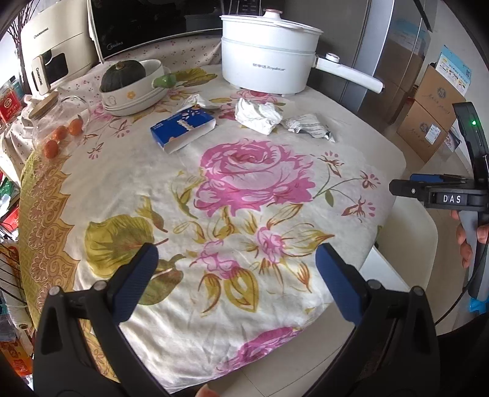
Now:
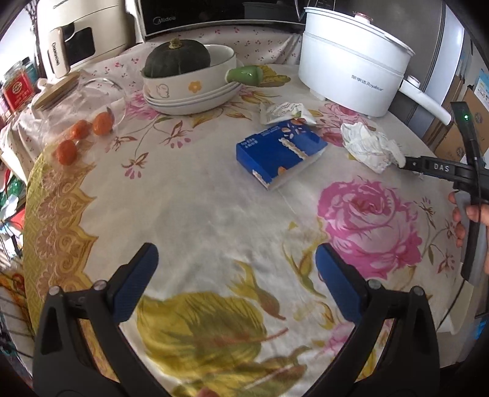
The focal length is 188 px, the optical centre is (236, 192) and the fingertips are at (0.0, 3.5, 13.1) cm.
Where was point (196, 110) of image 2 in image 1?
[135, 111]
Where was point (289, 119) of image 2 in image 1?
[191, 106]
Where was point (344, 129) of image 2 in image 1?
[236, 106]
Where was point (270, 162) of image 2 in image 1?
[167, 135]
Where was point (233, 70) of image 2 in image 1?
[157, 78]
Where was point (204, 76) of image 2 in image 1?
[136, 86]
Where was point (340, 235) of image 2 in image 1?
[216, 177]
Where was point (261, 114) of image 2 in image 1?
[176, 107]
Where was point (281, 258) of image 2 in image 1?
[169, 193]
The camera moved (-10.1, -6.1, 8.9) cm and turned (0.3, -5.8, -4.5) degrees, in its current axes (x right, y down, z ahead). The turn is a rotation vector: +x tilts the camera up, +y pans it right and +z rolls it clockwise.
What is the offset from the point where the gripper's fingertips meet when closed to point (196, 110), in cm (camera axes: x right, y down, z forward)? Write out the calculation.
Match in image 1: (135, 111)
Lens distortion: too large to triangulate
Depth ~ 24.6 cm
Right of the camera ~ -5.6 cm
Down from the camera ~ -11.6 cm
From the fingertips = (right, down, depth) - fingertips = (-5.6, -11.6, 24.6) - (0.0, 3.5, 13.1) = (-5.6, -15.1, 11.5) cm
Between the fingers? no
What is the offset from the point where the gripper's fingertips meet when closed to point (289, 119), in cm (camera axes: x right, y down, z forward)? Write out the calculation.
Match in image 1: (191, 106)
Lens distortion: too large to triangulate
Depth ~ 21.2 cm
Right of the camera ~ 6.5 cm
Down from the camera ~ -9.0 cm
From the fingertips = (right, down, depth) - fingertips = (6.5, -9.0, 21.2) - (0.0, 3.5, 13.1) = (6.5, -12.5, 8.1) cm
Between the fingers? no
